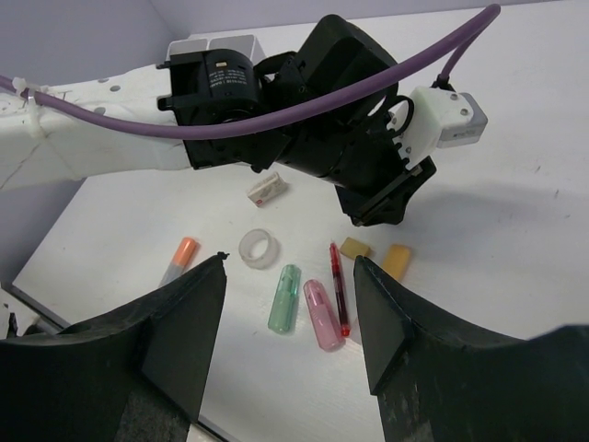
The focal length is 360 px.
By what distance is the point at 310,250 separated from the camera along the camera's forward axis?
470 millimetres

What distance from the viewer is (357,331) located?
1.304 feet

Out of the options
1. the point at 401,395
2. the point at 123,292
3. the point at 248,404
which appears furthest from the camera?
the point at 123,292

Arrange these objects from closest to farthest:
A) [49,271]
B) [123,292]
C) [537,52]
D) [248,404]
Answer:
[248,404] → [537,52] → [123,292] → [49,271]

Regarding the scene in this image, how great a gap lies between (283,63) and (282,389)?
0.332 metres

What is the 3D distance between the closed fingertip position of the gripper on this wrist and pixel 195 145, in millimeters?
137

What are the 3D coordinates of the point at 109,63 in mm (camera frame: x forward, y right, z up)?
(818, -441, 356)

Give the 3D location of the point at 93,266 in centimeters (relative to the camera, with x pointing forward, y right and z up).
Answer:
(62.3, -36.4, -8.4)

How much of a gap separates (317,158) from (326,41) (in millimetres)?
89

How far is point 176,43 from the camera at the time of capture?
24.25 inches

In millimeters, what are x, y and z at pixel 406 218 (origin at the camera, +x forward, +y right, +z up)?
(440, 126, 0)

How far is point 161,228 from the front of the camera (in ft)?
1.972

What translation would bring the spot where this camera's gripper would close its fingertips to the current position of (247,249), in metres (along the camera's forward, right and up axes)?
(0.357, -0.072, -0.024)

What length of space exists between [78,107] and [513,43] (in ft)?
1.808

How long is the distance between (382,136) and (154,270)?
415 mm

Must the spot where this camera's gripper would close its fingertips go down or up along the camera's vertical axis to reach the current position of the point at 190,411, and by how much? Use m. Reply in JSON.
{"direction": "down", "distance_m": 0.038}

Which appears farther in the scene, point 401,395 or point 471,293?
point 471,293

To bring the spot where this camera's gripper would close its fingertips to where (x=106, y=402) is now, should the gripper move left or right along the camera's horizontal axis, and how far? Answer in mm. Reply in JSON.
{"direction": "left", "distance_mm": 29}

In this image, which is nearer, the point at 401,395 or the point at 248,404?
the point at 401,395

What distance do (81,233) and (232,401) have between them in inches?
18.56

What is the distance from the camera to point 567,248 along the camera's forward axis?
35.7 centimetres

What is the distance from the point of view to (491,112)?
0.465m

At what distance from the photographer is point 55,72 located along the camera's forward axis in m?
0.732

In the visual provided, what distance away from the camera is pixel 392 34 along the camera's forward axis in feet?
2.019

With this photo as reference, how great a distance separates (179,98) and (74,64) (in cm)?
71.2

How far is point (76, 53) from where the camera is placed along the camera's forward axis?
757 mm
